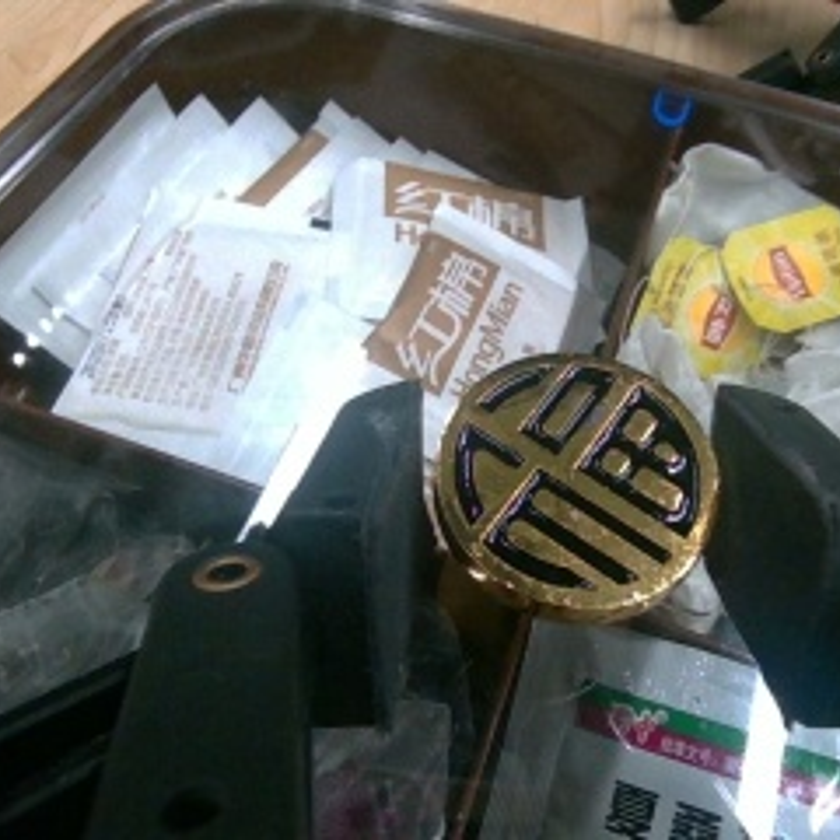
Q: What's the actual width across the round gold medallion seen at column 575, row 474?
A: about 32 millimeters
